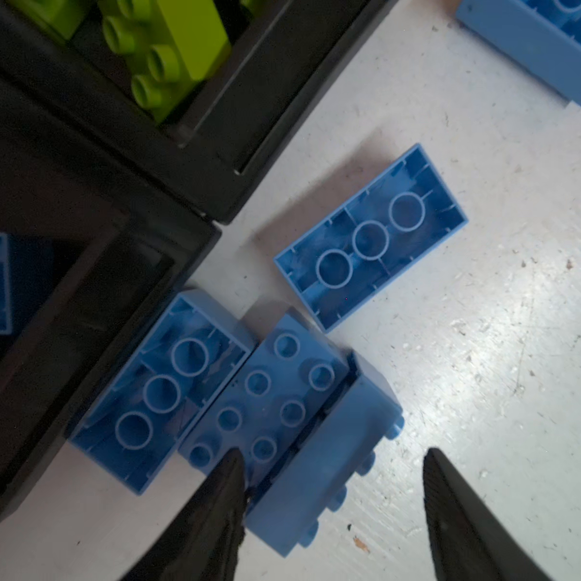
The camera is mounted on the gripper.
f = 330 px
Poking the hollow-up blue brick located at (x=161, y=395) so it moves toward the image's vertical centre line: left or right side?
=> left
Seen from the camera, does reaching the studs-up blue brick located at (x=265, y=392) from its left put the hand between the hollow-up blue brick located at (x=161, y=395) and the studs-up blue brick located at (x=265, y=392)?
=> yes
